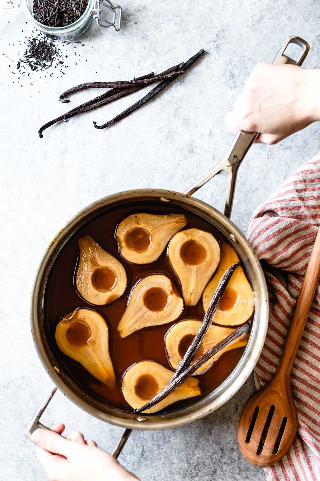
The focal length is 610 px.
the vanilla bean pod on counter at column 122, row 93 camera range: 30 inches
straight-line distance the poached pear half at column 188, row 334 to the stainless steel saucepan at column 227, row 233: 5 inches
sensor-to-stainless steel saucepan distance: 26 inches
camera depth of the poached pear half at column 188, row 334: 26 inches
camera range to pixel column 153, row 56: 31 inches
